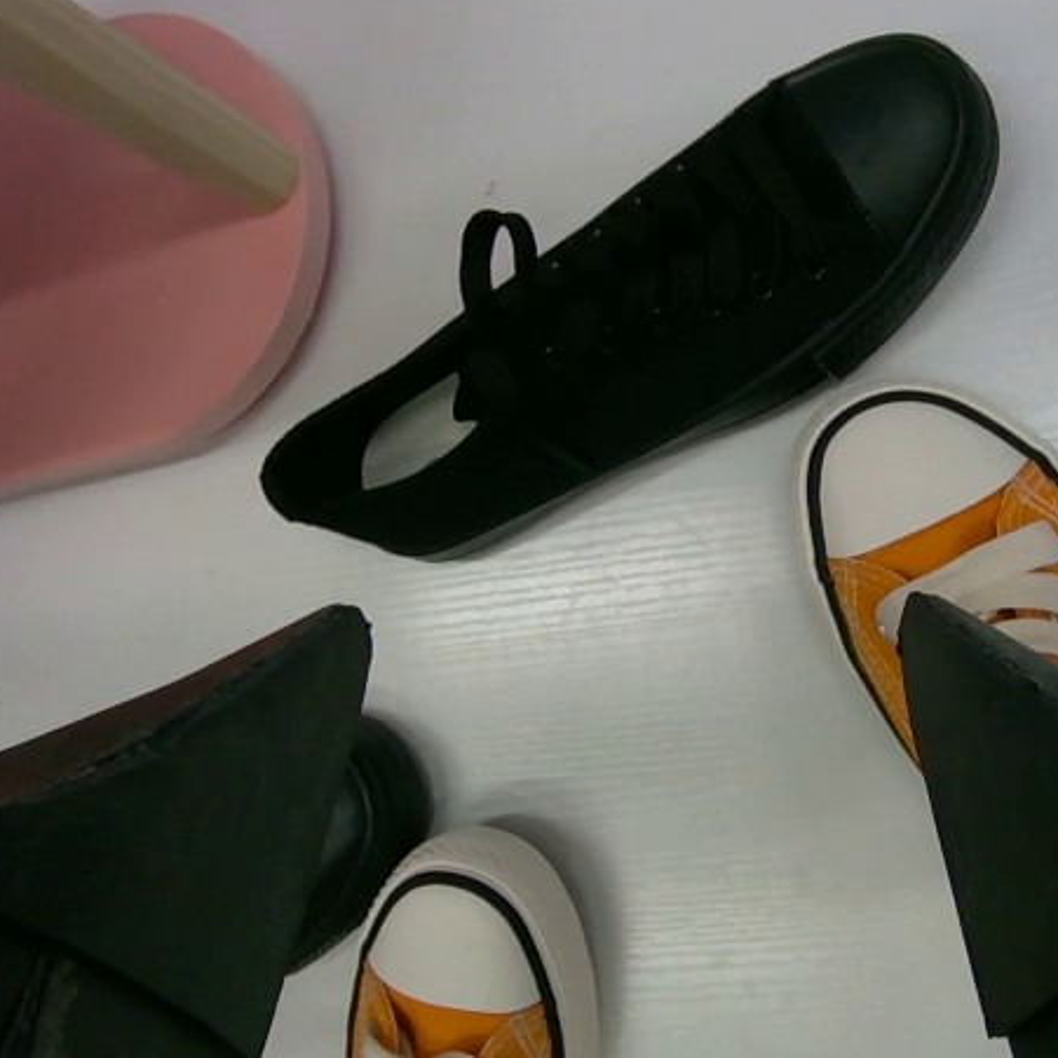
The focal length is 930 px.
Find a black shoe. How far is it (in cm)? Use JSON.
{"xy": [735, 285], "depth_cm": 27.4}
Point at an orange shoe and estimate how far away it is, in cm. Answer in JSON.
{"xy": [932, 500], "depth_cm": 26.0}
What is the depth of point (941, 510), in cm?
25.9
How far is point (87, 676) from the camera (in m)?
0.38
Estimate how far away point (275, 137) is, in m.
0.34
